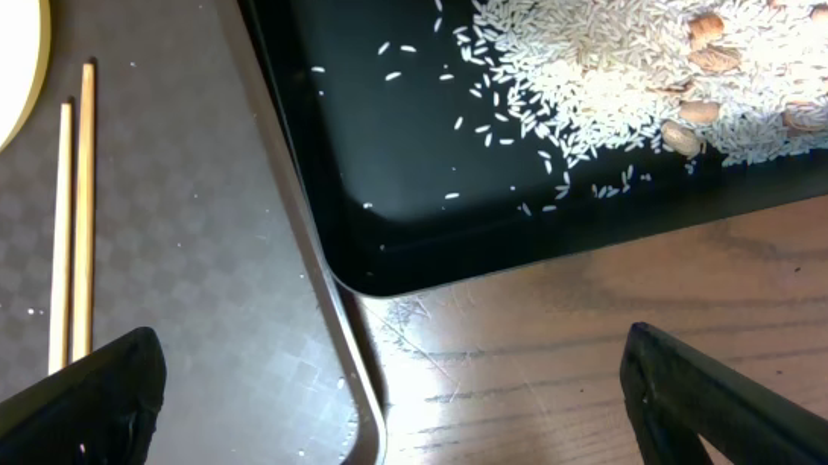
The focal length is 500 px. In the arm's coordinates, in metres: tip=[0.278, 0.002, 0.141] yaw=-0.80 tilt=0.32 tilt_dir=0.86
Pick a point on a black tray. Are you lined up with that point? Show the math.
Black tray: at (382, 154)
Going straight down, the gripper lands at: (392, 226)
Gap right in the image: about -0.005 m
Gap up in the image: about 0.035 m
Image right, in the arm's axes = (cos(yaw), sin(yaw)) = (cos(-0.80), sin(-0.80)) = (0.697, -0.717)
Image up, in the arm's axes = (-sin(yaw), cos(yaw)) = (0.717, 0.697)
Move = gap right * image right + gap up * image up = -0.005 * (0.697, -0.717) + 0.035 * (0.717, 0.697) = (0.022, 0.028) m
Target = tip + move = (0.278, 0.002) + (0.022, 0.028) = (0.300, 0.030) m
Distance to move = sqrt(0.022^2 + 0.028^2) = 0.036 m
Lined up (within 0.02 m)? 0.036 >= 0.02, so no
